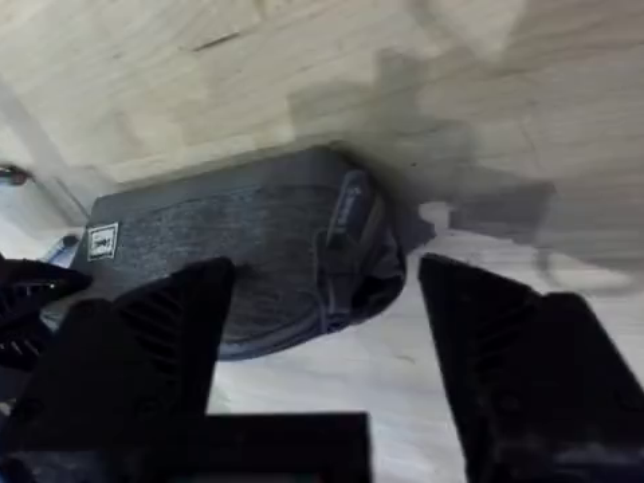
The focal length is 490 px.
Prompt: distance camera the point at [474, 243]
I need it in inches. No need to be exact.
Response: 9

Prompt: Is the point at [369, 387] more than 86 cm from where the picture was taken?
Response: no

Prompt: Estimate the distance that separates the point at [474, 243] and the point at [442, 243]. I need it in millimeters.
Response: 15

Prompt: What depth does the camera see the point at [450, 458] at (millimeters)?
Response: 364

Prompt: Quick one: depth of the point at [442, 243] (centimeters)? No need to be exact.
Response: 23

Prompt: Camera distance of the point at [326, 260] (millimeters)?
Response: 188

